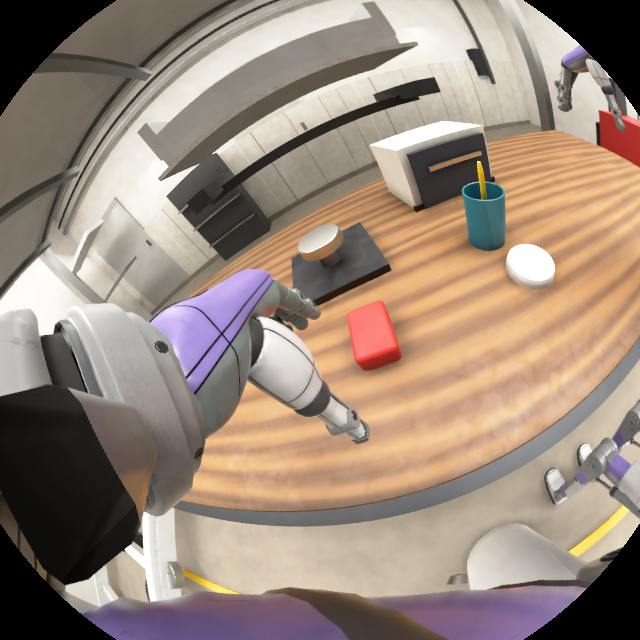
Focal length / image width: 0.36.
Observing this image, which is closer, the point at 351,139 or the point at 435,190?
the point at 435,190

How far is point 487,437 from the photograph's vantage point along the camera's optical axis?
7.09 inches

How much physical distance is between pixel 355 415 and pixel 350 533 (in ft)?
3.69

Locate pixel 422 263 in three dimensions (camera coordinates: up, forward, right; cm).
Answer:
(10.2, 37.4, 18.4)

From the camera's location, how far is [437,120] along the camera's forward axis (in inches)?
100.02

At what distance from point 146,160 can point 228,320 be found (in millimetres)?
4714

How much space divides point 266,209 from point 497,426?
4163mm

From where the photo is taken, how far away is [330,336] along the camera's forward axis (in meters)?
0.38

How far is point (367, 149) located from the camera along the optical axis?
9.865ft

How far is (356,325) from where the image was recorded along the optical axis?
0.32 metres

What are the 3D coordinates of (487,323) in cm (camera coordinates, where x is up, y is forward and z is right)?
(-0.5, 25.4, 22.9)

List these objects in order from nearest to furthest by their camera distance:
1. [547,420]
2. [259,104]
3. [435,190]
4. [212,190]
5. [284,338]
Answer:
[284,338] → [547,420] → [435,190] → [259,104] → [212,190]

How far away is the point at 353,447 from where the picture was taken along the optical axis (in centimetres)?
25.4

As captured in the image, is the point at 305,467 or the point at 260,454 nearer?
the point at 305,467

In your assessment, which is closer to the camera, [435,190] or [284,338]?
[284,338]

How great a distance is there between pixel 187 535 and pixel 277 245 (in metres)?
2.15

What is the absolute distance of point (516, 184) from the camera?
1.171 feet

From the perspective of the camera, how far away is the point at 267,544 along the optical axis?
2.689 ft

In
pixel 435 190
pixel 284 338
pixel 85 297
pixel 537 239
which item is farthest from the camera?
pixel 85 297

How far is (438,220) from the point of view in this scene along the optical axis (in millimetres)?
420

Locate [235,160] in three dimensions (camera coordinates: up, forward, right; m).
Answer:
(2.573, 2.885, -1.363)

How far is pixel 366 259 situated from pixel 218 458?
0.47 m

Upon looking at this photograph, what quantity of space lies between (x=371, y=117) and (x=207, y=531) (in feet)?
17.29
